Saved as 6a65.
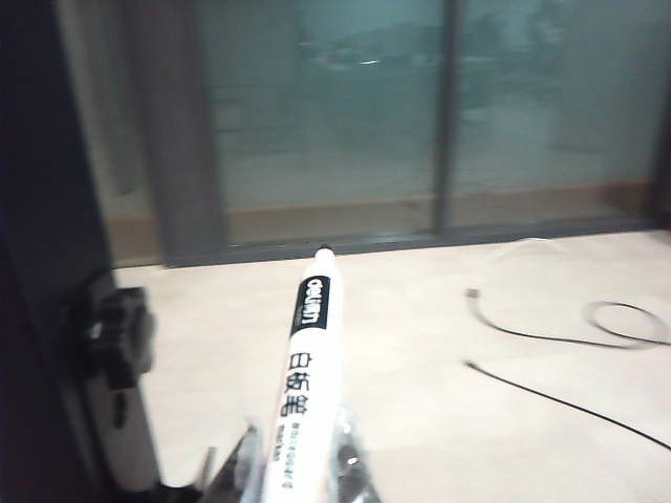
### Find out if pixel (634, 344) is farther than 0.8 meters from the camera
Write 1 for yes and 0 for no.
1

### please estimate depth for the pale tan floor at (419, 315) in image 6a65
1.77 meters

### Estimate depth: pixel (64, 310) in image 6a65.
0.10 meters

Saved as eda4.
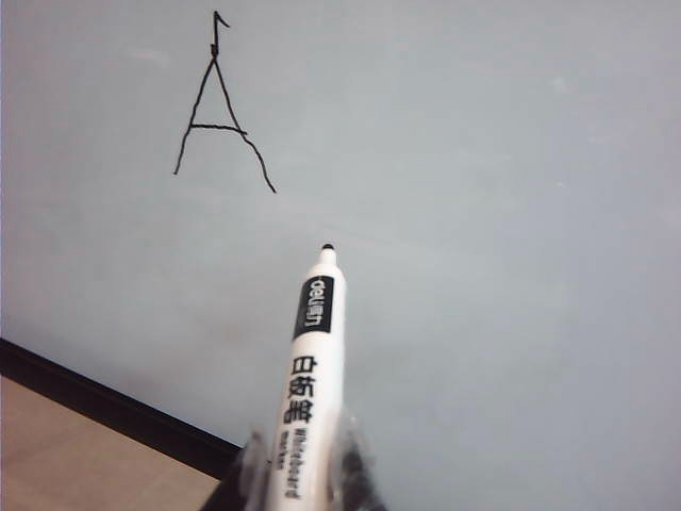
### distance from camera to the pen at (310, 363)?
0.11 meters

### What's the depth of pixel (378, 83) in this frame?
0.30 meters

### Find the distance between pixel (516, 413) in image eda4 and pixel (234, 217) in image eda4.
0.24 meters

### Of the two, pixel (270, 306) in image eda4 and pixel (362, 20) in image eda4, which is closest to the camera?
pixel (362, 20) in image eda4

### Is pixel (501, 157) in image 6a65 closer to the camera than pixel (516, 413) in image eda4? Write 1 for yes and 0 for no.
0

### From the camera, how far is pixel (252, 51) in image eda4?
0.32 meters

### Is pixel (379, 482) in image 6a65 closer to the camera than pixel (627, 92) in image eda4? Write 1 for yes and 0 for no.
0

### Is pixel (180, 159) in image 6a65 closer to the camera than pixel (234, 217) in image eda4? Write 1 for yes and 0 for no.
0

